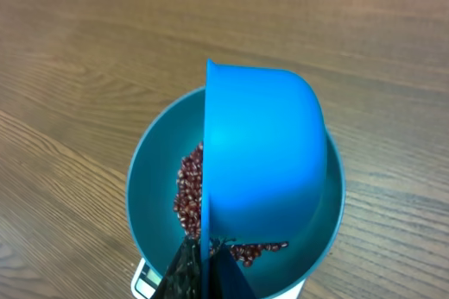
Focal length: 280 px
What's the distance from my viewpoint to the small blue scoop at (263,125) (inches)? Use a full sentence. Measured from the camera, the small blue scoop at (263,125) is 3.8 inches away.
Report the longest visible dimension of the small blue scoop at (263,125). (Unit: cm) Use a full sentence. The physical length of the small blue scoop at (263,125) comes to roughly 7.1 centimetres.
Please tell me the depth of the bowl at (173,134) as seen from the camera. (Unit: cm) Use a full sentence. The estimated depth of the bowl at (173,134) from the camera is 26.4 centimetres.
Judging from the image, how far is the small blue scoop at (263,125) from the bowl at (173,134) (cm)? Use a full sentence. The 3D distance between the small blue scoop at (263,125) and the bowl at (173,134) comes to 17.5 centimetres.
